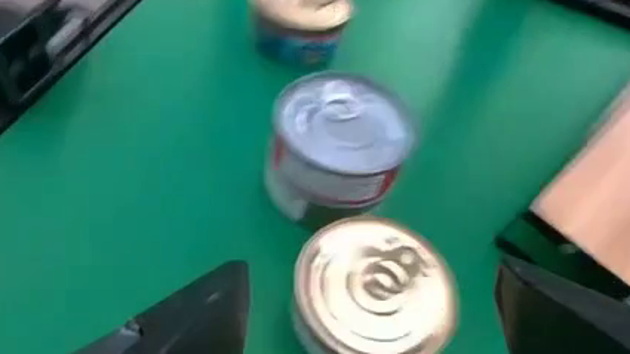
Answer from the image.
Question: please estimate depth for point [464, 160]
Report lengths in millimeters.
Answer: 388 mm

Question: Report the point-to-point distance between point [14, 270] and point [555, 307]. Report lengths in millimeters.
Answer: 272 mm

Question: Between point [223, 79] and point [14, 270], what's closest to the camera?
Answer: Point [14, 270]

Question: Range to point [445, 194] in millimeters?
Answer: 360 mm

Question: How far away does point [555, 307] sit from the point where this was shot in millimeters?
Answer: 81 mm

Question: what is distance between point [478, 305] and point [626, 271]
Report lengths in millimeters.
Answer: 91 mm

